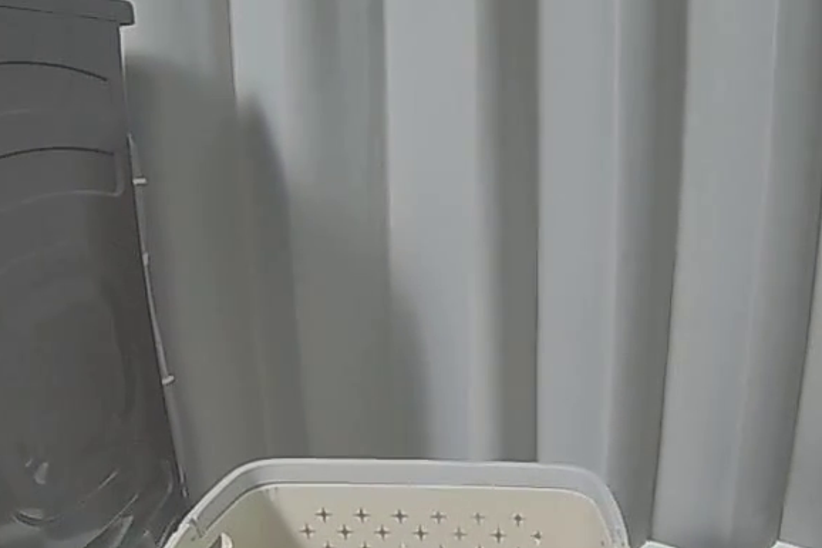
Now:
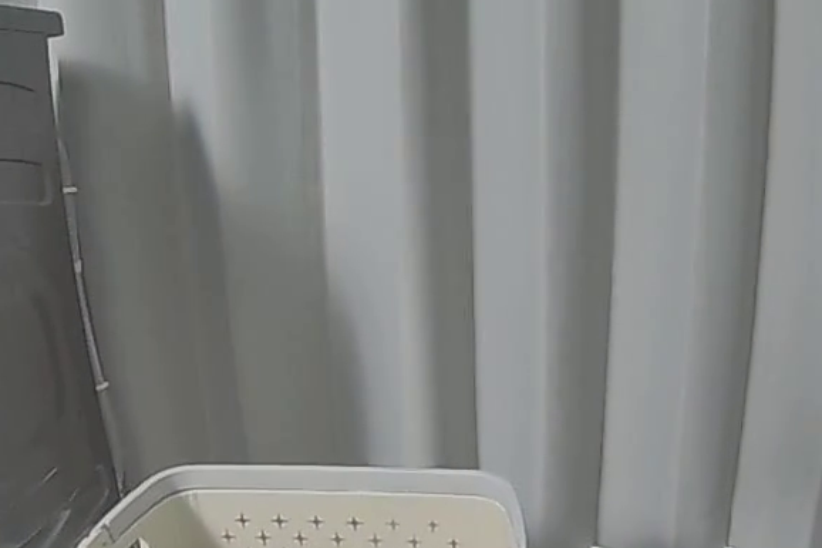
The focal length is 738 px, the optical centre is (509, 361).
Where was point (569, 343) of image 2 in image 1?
[634, 340]
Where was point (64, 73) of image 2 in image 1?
[132, 64]
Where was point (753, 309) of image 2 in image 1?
[810, 308]
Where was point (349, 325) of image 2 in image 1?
[411, 321]
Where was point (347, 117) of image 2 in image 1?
[415, 114]
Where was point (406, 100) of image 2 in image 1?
[478, 98]
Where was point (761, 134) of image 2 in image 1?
out of view
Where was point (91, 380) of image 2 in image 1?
[157, 374]
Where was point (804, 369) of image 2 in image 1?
out of view
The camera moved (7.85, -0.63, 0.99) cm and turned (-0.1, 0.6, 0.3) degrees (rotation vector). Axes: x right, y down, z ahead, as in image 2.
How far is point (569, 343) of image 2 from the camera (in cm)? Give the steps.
In image 1: (634, 340)
Lens distortion: small
Corrected for the turn = (634, 340) rotated by (0.1, -0.6, -0.3) degrees = (626, 338)
Disparity in x = 626 - 569 = 57 px
Pixels from centre = 626 - 509 = 117 px
Depth = (focal length * move right - pixels from centre * move ahead) / disparity = (738 * 7.85 - 117 * 0.99) / 57 = (5793.3 - 115.83) / 57 = 5677.47 / 57 = 99.6 cm
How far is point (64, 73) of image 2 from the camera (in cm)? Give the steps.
In image 1: (132, 64)
Lens distortion: too large to triangulate
Estimated depth ~ 85.3 cm
